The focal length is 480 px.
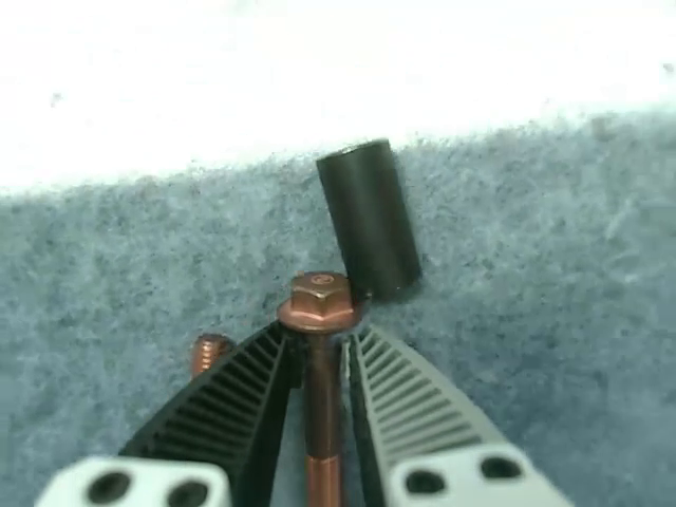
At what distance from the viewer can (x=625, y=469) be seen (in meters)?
0.135

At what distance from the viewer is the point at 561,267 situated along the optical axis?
0.409 feet

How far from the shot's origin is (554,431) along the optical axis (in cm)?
13.3

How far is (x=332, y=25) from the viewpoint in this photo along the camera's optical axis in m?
0.115

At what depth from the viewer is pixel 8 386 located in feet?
0.441

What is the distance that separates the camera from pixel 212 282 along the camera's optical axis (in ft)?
0.419

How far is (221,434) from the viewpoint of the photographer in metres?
0.087

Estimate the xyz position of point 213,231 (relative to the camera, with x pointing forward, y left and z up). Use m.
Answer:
(0.125, 0.033, 0.006)

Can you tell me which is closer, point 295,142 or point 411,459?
point 411,459

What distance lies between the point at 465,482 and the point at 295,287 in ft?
0.186

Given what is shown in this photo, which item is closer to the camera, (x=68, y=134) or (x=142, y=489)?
(x=142, y=489)

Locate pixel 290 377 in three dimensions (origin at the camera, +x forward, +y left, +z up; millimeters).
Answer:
(115, 11, -30)

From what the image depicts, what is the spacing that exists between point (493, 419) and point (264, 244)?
80mm

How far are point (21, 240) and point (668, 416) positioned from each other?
0.597ft

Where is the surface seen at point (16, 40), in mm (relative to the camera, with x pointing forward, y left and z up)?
(117, 80, 53)

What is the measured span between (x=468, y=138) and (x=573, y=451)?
92 millimetres

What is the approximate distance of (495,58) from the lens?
0.379 ft

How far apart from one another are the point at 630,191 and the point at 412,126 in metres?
0.057

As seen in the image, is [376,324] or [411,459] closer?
[411,459]

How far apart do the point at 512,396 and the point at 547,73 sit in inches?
3.33

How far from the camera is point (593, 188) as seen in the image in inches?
4.75
